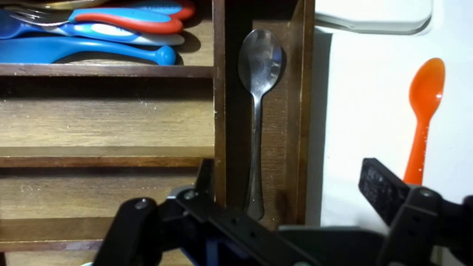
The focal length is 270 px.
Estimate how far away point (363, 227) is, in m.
0.291
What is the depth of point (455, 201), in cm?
29.3
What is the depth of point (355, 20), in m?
0.273
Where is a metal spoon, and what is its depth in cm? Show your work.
Pixel: (260, 61)
Edge pixels: (260, 29), (260, 218)
Size in pixels = 218 - 29 = 189 px
True size ≈ 18.2 cm
Depth = focal length * true size / size in pixels = 270 * 18.2 / 189 = 26.0 cm
